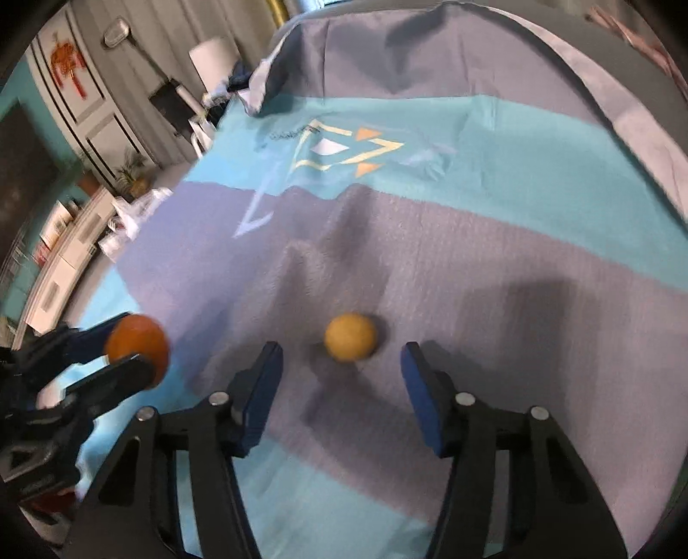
From this vantage point, how far off is the spot at (368,113)?
Answer: It's 301 mm away.
Say which is nearer to the lens: the spot at (348,352) or the spot at (365,57).
Answer: The spot at (348,352) is closest.
Judging from the image, how far is the spot at (433,69) from the spot at (365,57)?
Answer: I'd say 99 mm.
What is the distance between the camera and the spot at (153,221)?
Answer: Somewhere near 301 mm.
Distance, the spot at (153,221) to the spot at (381,153)?
Answer: About 322 mm apart.
Determine whether the spot at (180,141) is located at a distance greater than 870 mm from the camera. True or false?
Answer: true
